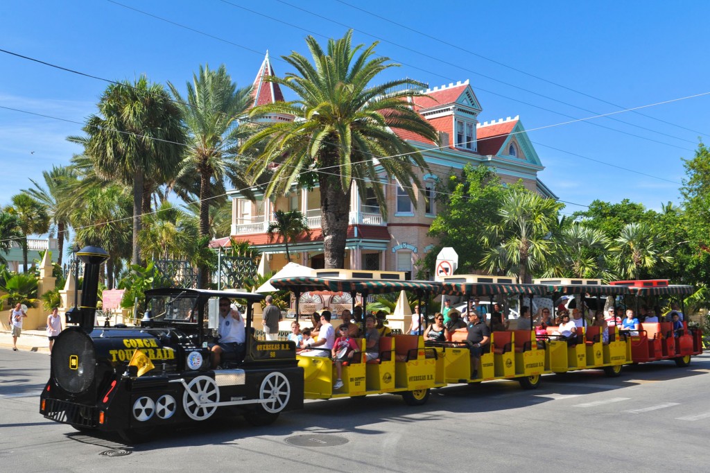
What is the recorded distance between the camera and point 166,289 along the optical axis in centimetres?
1024

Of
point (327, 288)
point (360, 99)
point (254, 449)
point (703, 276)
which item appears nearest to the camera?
point (254, 449)

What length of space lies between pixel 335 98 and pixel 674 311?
13.2 meters

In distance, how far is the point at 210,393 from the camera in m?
9.62

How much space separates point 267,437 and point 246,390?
781 millimetres

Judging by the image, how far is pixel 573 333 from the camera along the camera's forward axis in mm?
16875

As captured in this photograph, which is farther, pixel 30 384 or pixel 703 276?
pixel 703 276

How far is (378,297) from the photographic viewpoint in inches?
1089

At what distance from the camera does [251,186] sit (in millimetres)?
28406

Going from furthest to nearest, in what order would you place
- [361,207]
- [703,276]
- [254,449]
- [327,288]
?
[361,207] > [703,276] > [327,288] > [254,449]

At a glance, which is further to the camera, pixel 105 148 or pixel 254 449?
pixel 105 148

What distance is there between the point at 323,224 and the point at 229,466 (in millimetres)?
20088

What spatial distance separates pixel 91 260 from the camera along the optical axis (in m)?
9.41

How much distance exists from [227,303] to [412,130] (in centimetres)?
1812

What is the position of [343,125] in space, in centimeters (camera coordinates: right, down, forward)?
(-40, -391, 2492)

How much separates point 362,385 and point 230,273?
2104 cm

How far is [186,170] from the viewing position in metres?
34.1

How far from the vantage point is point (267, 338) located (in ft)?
65.6

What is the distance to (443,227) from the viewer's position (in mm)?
35438

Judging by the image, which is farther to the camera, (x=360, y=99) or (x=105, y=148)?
(x=105, y=148)

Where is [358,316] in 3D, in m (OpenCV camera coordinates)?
(0.06, 1.47, 12.93)

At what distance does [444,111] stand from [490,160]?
150 inches

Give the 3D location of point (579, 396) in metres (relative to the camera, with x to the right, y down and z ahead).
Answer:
(4.60, 3.28, 14.48)
